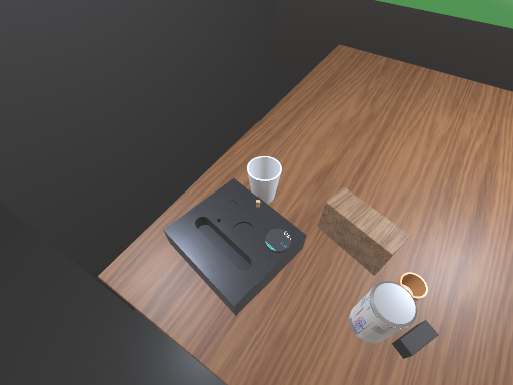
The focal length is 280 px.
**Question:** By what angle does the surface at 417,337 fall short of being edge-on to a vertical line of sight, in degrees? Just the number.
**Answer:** 90

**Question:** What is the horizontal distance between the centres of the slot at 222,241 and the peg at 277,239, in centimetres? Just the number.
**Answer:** 11

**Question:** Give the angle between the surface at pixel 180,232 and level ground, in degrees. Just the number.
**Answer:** 0

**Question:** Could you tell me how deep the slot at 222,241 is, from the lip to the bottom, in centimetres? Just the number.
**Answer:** 3

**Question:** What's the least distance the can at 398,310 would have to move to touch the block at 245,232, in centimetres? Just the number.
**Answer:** 14

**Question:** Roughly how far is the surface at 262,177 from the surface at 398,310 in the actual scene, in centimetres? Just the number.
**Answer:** 38

